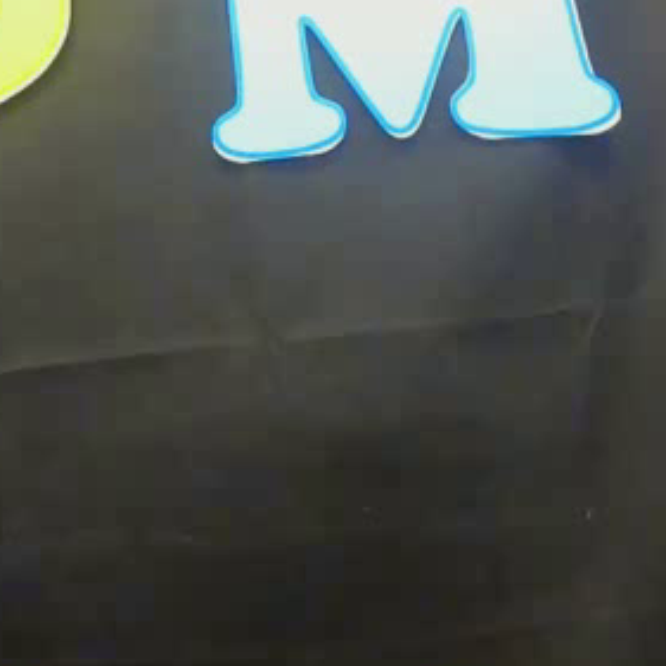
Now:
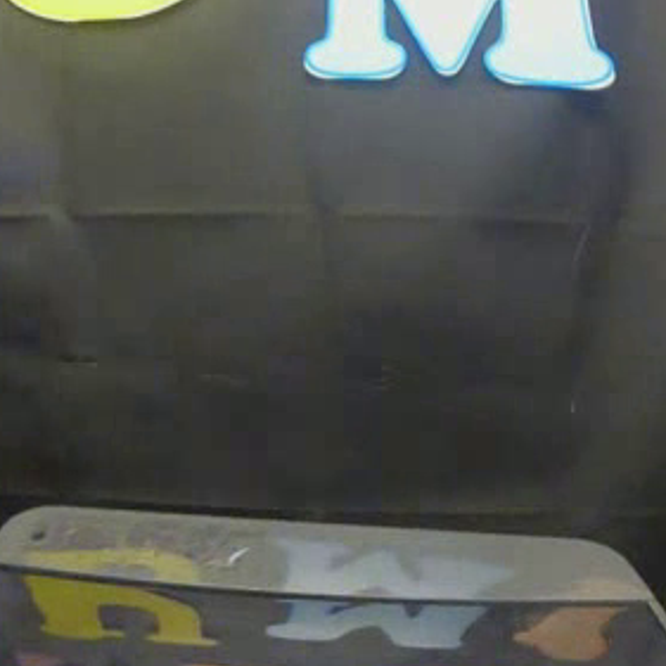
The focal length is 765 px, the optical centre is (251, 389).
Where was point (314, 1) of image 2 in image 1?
[214, 52]
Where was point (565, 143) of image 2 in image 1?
[561, 207]
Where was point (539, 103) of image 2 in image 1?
[525, 159]
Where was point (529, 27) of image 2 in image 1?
[504, 55]
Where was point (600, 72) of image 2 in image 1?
[602, 108]
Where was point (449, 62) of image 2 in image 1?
[403, 119]
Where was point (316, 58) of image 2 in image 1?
[228, 133]
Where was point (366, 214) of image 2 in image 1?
[321, 334]
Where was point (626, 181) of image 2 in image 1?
[637, 243]
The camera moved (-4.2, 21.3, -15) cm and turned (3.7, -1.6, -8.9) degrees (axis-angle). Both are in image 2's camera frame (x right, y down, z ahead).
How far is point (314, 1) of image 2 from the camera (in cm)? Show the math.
Match in image 1: (214, 52)
Lens distortion: too large to triangulate
Depth ≈ 73.4 cm
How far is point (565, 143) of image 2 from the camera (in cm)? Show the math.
Match in image 1: (561, 207)
Lens distortion: too large to triangulate
Depth ≈ 73.3 cm
